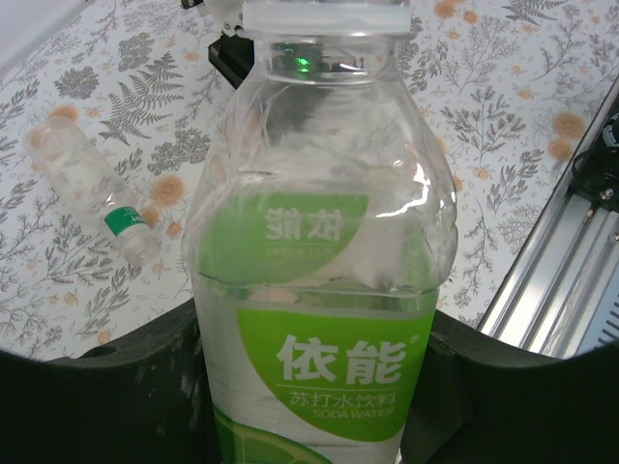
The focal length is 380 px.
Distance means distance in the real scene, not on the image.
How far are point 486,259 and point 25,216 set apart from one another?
0.546 meters

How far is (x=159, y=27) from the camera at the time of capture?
1.830ft

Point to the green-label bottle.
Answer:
(319, 243)

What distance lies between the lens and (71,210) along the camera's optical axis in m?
0.459

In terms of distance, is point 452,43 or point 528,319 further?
point 452,43

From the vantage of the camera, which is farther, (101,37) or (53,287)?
(101,37)

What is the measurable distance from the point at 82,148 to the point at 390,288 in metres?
0.451

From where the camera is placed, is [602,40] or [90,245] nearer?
[90,245]

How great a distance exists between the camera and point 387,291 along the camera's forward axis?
0.266 ft

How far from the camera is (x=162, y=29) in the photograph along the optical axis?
1.824ft

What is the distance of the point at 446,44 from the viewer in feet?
1.728

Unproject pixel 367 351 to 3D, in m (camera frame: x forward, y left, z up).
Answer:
(0.082, -0.013, -0.026)

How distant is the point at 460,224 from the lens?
0.435 m

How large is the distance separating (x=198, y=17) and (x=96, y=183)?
0.315 metres

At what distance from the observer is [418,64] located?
0.517 meters

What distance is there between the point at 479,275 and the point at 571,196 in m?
0.155

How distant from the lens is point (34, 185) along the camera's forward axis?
47.2cm

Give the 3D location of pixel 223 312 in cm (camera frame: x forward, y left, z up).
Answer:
(8.4, 1.8, -1.8)
